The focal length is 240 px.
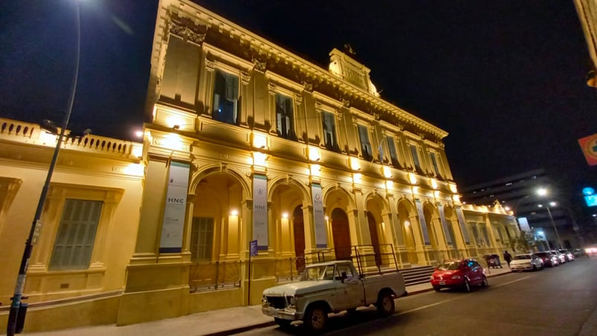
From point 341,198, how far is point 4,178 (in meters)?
16.3

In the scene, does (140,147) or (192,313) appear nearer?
(192,313)

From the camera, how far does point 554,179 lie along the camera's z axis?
217 ft

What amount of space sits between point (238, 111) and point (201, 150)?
3191 millimetres

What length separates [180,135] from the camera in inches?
395

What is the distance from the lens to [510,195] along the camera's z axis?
3056 inches

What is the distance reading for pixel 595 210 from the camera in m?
51.0

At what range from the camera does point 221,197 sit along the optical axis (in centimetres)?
1372

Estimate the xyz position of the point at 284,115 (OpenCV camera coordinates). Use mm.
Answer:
(-867, -3218, 14570)

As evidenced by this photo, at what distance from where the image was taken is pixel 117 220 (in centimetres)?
1141

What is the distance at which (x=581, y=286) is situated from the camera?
971 cm

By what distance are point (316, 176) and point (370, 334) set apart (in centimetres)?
894

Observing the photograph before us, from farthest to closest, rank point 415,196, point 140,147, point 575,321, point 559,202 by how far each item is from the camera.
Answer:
1. point 559,202
2. point 415,196
3. point 140,147
4. point 575,321

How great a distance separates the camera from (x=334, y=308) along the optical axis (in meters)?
6.44

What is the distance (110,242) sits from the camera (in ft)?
36.2

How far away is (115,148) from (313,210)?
424 inches

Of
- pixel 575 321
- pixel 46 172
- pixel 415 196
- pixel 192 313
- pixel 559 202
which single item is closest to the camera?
pixel 575 321

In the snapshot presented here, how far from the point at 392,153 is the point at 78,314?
20.6 m

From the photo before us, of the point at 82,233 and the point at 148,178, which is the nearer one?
the point at 148,178

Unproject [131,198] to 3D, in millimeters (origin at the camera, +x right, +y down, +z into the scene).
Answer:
(-8485, 1565, 12039)

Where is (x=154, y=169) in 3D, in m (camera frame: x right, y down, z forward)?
(-5.64, 0.07, 9.28)

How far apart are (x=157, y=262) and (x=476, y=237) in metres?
31.2
